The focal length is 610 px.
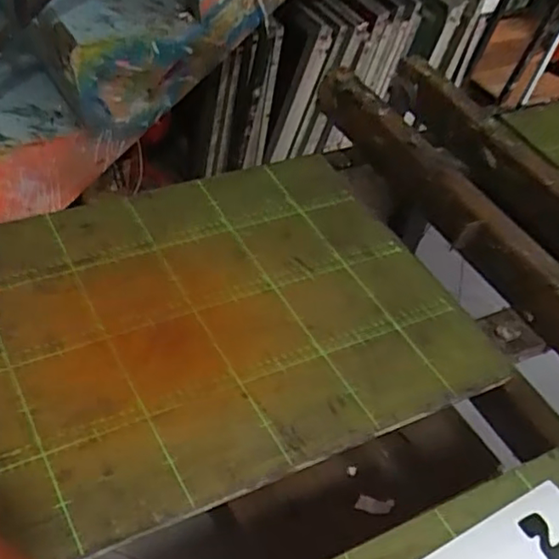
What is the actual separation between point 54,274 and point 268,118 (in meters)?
1.385

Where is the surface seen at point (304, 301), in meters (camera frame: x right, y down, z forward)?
(0.023, 0.027, 0.692)

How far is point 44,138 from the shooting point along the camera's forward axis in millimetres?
1390

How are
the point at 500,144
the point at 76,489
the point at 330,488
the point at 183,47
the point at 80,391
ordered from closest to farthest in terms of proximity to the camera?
the point at 76,489
the point at 80,391
the point at 500,144
the point at 330,488
the point at 183,47

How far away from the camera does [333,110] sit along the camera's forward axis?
38.78 inches

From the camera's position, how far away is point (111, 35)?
53.09 inches

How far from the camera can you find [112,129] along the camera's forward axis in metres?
1.469

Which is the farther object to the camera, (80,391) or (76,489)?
(80,391)

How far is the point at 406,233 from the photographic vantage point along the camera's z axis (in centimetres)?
116.8

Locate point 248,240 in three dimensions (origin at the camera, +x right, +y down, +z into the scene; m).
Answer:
(-0.042, -0.043, 0.734)

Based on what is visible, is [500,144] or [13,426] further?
[500,144]

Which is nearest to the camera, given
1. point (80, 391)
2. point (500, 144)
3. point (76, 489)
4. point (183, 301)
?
point (76, 489)

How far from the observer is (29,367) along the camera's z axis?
21.88 inches

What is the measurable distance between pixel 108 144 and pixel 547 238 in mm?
1015

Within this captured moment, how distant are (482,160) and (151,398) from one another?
0.611 m

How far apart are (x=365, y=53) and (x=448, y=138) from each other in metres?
0.994

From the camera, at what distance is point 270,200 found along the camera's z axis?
2.644 feet

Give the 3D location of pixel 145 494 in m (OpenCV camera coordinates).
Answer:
(-0.115, 0.185, 0.494)

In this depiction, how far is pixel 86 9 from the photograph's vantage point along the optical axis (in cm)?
138.5

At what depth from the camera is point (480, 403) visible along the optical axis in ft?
2.899

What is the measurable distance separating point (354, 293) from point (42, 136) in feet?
3.265

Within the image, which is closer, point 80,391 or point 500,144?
point 80,391

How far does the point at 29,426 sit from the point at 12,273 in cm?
19.4
